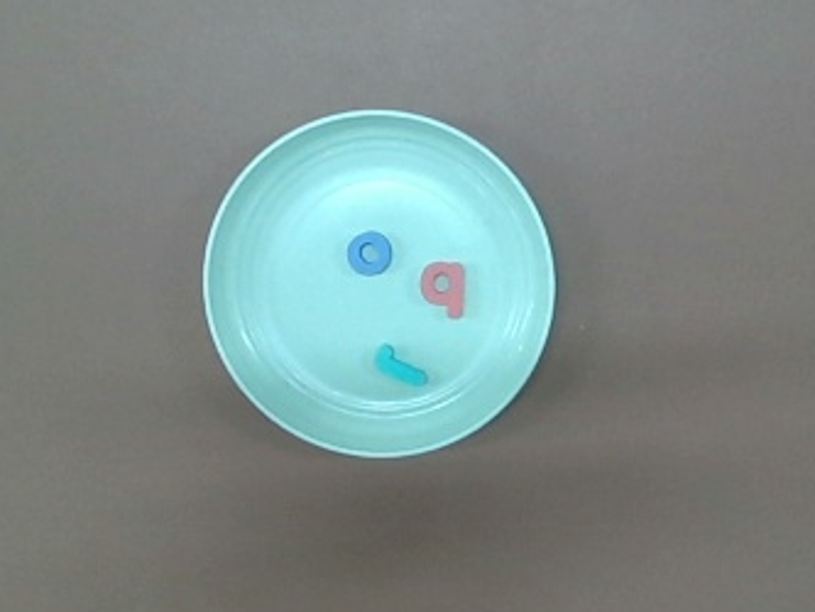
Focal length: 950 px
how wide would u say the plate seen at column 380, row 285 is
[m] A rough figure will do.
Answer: Best guess: 0.20 m.
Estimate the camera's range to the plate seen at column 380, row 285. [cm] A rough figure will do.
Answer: Looks like 55 cm.
